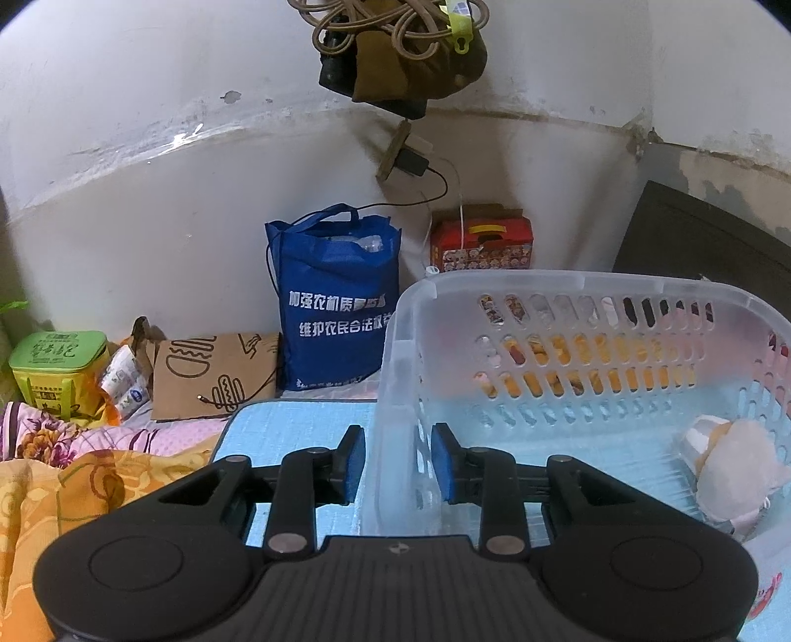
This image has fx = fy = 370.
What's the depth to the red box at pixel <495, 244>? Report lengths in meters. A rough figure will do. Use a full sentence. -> In camera coordinates, the red box at pixel <495, 244> has a depth of 0.84 m.
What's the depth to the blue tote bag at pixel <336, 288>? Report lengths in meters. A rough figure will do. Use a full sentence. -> In camera coordinates, the blue tote bag at pixel <336, 288> has a depth of 0.67 m.
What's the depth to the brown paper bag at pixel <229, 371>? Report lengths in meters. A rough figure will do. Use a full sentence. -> In camera coordinates, the brown paper bag at pixel <229, 371> has a depth of 0.75 m.
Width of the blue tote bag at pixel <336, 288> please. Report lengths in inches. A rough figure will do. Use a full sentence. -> Edge to edge, the blue tote bag at pixel <336, 288> spans 9 in.
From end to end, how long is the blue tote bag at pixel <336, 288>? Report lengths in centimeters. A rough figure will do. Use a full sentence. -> The object referred to as the blue tote bag at pixel <336, 288> is roughly 37 cm long.
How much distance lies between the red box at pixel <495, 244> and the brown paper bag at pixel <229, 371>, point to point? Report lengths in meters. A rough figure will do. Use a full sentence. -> The 3D distance between the red box at pixel <495, 244> and the brown paper bag at pixel <229, 371> comes to 0.68 m.
